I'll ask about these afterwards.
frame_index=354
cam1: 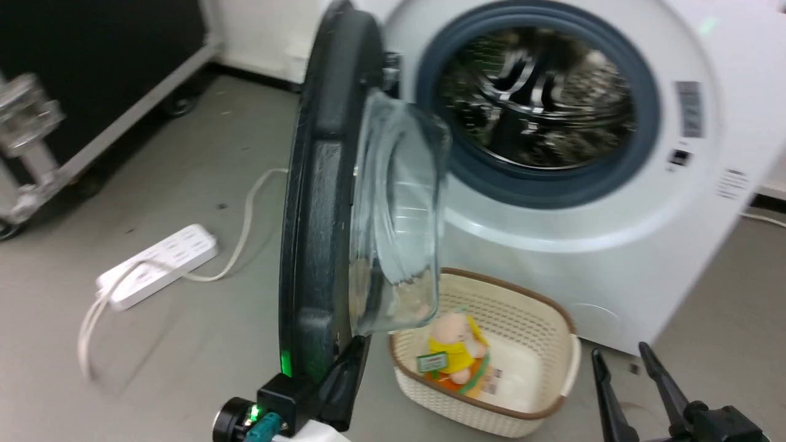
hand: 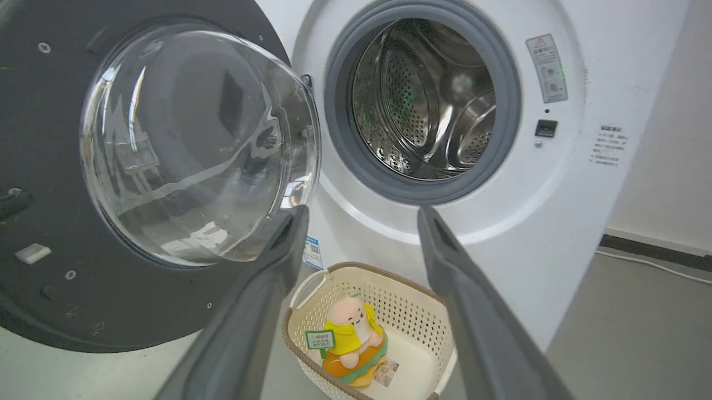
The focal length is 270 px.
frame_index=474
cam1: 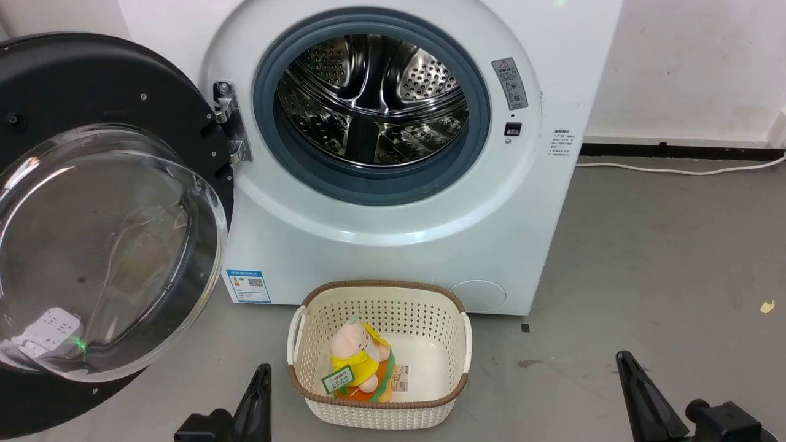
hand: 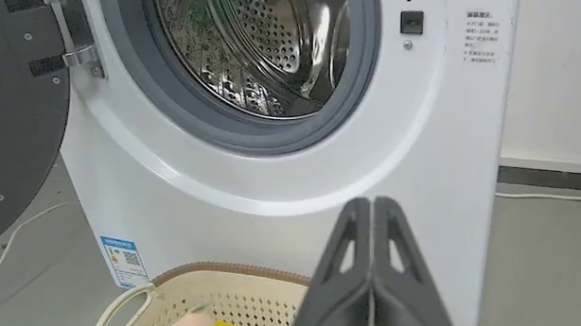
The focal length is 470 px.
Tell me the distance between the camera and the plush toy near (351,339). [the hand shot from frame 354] 49.4 cm.
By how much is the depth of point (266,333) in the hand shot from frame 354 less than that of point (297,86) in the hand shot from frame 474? 88.8 cm.
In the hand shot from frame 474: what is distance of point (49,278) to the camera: 95.4 cm.
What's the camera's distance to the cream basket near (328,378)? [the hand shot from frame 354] 40.8 cm.
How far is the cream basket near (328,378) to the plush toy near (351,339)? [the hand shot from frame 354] 9.3 cm.
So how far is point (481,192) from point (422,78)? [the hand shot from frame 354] 46.5 cm.
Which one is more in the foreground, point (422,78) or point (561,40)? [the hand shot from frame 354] Point (561,40).
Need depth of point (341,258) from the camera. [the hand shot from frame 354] 69.4 cm.
